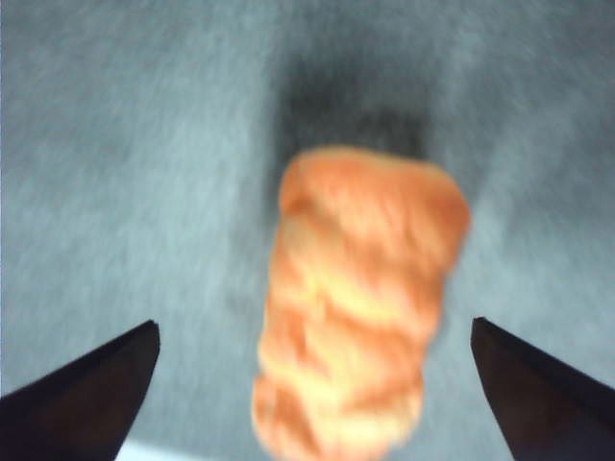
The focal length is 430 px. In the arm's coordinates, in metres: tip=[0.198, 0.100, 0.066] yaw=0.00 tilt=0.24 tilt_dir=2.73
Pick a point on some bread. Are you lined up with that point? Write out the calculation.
Bread: pixel (357, 303)
Going straight down, the gripper lands at: (320, 329)
Error right in the image ≈ 0.011 m
Error up in the image ≈ 0.009 m
Image right, in the arm's axes = (cos(yaw), sin(yaw)) = (cos(0.00), sin(0.00)) = (1.000, 0.000)
Image up, in the arm's axes = (-sin(yaw), cos(yaw)) = (0.000, 1.000)
Move = error right · image right + error up · image up = 0.011 · (1.000, 0.000) + 0.009 · (0.000, 1.000) = (0.011, 0.009) m
Goal = tip + move = (0.198, 0.100) + (0.011, 0.009) = (0.209, 0.109) m
Distance to move = √(0.011² + 0.009²) = 0.014 m
Lined up (within 0.02 m)? 0.014 < 0.02, so yes
